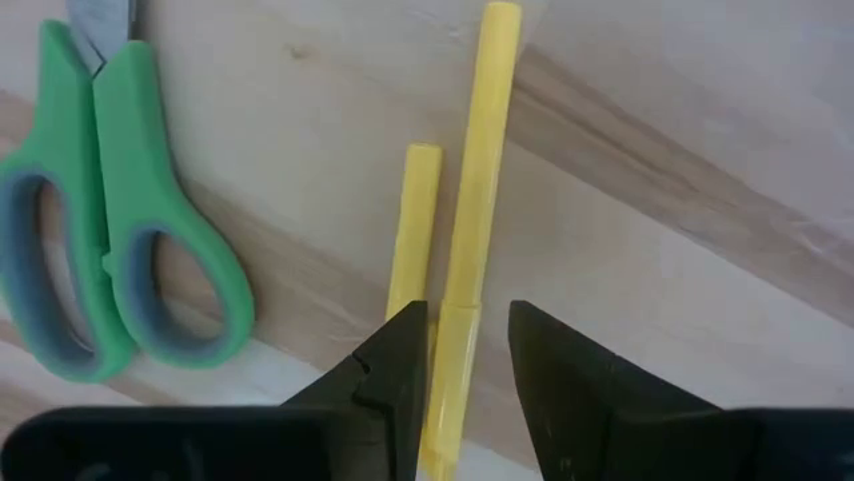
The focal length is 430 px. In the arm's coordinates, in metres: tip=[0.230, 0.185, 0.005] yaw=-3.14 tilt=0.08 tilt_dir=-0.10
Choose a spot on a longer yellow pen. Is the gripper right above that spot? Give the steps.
Longer yellow pen: pixel (471, 201)
Going straight down, the gripper lands at: (470, 294)
Gap right in the picture ≈ 0.000 m
Gap up in the picture ≈ 0.026 m
Picture right, in the arm's axes = (cos(yaw), sin(yaw)) = (cos(-3.14), sin(-3.14)) = (-1.000, -0.002)
Picture up, in the arm's axes = (-sin(yaw), cos(yaw)) = (0.002, -1.000)
Move = gap right × picture right + gap up × picture up = 0.000 × (-1.000, -0.002) + 0.026 × (0.002, -1.000) = (0.000, -0.026) m
Target = tip + move = (0.230, 0.185) + (0.000, -0.026) = (0.230, 0.159) m
Distance to move = √(0.000² + (-0.026)²) = 0.026 m
Lined up (within 0.02 m)? 0.026 ≥ 0.02, so no
